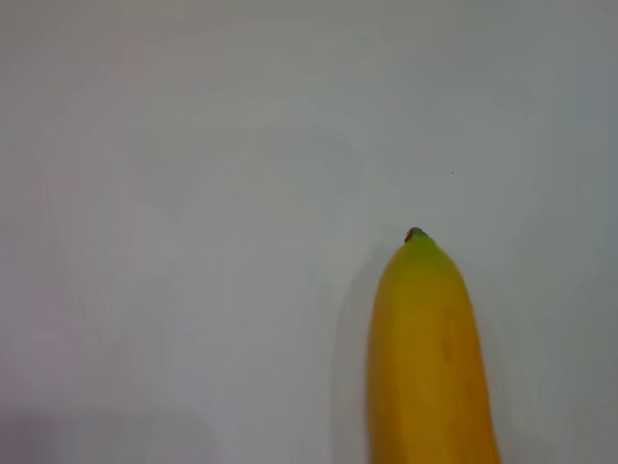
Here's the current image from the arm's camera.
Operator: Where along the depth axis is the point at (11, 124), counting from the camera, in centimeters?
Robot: 27.7 centimeters
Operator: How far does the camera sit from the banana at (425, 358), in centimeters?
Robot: 18.0 centimeters
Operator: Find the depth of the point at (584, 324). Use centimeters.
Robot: 23.9 centimeters
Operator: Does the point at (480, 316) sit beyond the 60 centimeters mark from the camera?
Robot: No
